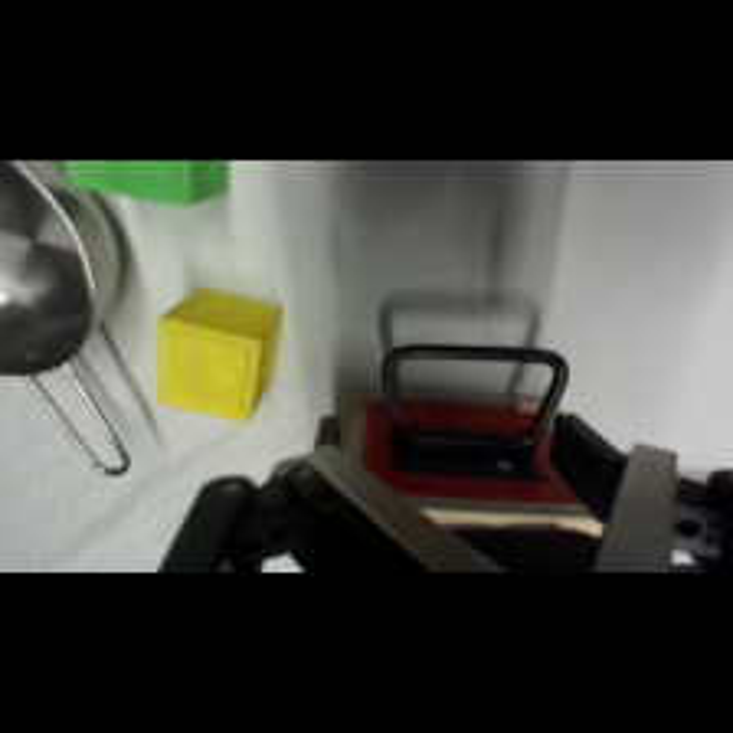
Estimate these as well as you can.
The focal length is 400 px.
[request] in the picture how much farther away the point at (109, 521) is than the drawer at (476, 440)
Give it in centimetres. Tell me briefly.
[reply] Approximately 12.0cm.
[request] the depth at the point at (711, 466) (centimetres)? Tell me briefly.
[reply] Roughly 31.2cm.
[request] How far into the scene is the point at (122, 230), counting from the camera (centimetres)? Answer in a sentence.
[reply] Its depth is about 24.3cm.
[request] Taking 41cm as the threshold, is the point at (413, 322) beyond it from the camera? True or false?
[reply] False
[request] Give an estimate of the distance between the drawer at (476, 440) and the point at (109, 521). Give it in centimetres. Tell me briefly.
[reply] Looks like 34.0cm.
